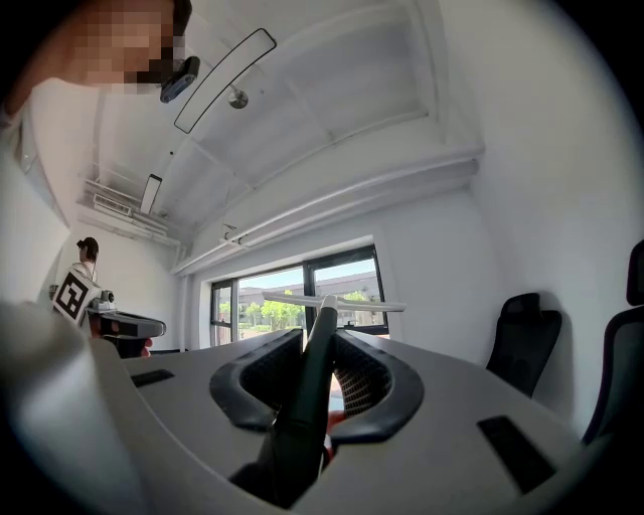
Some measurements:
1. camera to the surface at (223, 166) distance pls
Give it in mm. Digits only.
1831
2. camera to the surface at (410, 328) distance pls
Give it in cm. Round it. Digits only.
106
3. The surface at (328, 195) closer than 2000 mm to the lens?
yes
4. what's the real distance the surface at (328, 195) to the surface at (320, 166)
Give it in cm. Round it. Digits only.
89
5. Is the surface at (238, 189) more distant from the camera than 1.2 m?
yes
